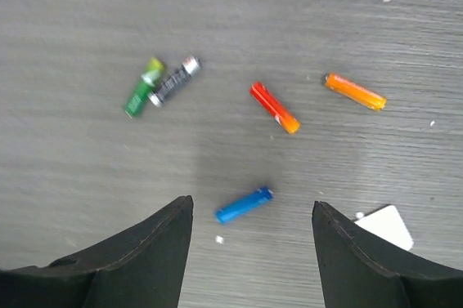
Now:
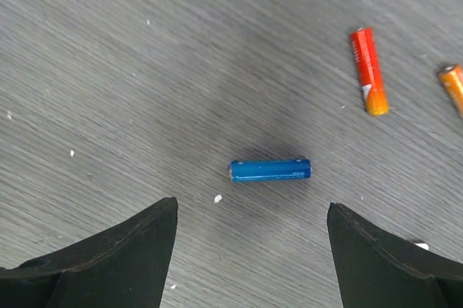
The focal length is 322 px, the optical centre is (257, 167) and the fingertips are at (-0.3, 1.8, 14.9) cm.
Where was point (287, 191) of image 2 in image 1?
[264, 212]
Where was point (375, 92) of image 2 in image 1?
[283, 119]
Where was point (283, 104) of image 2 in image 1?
[231, 155]
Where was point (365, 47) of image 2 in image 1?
[261, 95]
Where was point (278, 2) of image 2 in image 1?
[197, 95]
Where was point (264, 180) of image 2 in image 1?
[243, 213]
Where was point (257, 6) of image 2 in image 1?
[186, 104]
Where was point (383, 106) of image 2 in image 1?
[295, 124]
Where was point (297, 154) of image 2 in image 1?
[257, 184]
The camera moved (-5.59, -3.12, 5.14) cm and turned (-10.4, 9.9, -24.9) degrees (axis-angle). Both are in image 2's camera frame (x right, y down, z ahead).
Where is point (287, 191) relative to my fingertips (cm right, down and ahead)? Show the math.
Same point in image 1: (264, 212)
Lens distortion: small
With the camera's turn undone = (264, 212) rotated by (10.4, -9.9, 24.9) degrees = (203, 142)
Disparity in x = 203 − 287 = -84 px
Pixels from centre = 203 − 257 = -54 px
Depth = (focal length × move right − pixels from centre × move ahead) / disparity = (322 × (-5.59) − (-54) × 5.14) / (-84) = (-1799.98 − (-277.56)) / (-84) = -1522.42 / (-84) = 18.1 cm
Right of the camera = (x − centre x) × depth / focal length = (287 − 257) × 18.1 / 322 = 1.7 cm
Down from the camera = (y − centre y) × depth / focal length = (191 − 167) × 18.1 / 322 = 1.3 cm
Offset = (right, down, depth) − fingertips = (1.7, 1.3, 18.1) − (-0.3, 1.8, 14.9) = (2.0, -0.5, 3.2) cm
Between the fingers? no
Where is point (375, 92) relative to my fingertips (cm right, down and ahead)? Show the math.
Same point in image 1: (283, 119)
Lens distortion: small
With the camera's turn undone = (283, 119) rotated by (10.4, -9.9, 24.9) degrees = (260, 63)
Disparity in x = 260 − 375 = -115 px
Pixels from centre = 260 − 257 = 3 px
Depth = (focal length × move right − pixels from centre × move ahead) / disparity = (322 × (-5.59) − 3 × 5.14) / (-115) = (-1799.98 − 15.42) / (-115) = -1815.4 / (-115) = 15.8 cm
Right of the camera = (x − centre x) × depth / focal length = (375 − 257) × 15.8 / 322 = 5.8 cm
Down from the camera = (y − centre y) × depth / focal length = (92 − 167) × 15.8 / 322 = -3.7 cm
Offset = (right, down, depth) − fingertips = (5.8, -3.7, 15.8) − (-0.3, 1.8, 14.9) = (6.1, -5.5, 0.9) cm
Between the fingers? no
